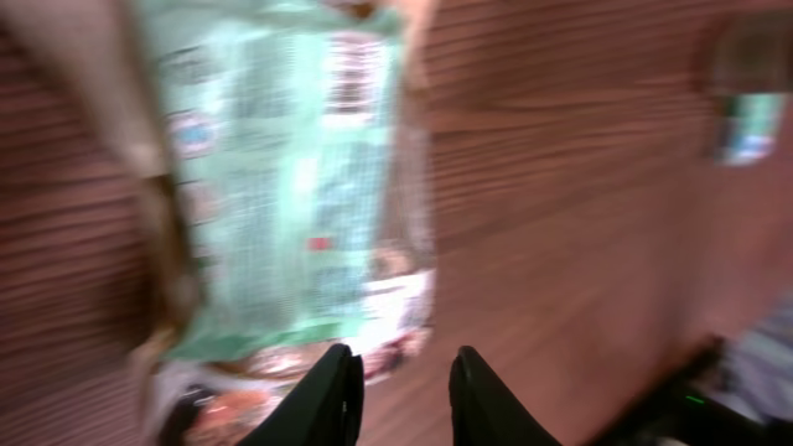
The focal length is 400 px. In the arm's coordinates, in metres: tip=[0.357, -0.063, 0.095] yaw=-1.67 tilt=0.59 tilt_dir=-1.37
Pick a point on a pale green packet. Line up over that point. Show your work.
Pale green packet: pixel (276, 72)
Spot straight below the gripper: (302, 273)
Error right in the picture ≈ -0.006 m
Error up in the picture ≈ 0.068 m
Picture right, in the arm's axes = (cos(yaw), sin(yaw)) = (cos(-1.67), sin(-1.67)) = (-0.099, -0.995)
Picture up, in the arm's axes = (-sin(yaw), cos(yaw)) = (0.995, -0.099)
Move = error right * picture right + error up * picture up = -0.006 * (-0.099, -0.995) + 0.068 * (0.995, -0.099) = (0.068, -0.001) m
Target = tip + move = (0.357, -0.063) + (0.068, -0.001) = (0.425, -0.064) m
Length of the move = sqrt(0.068^2 + (-0.001)^2) = 0.068 m
Lined up to begin with (within 0.02 m)? 0.068 >= 0.02, so no
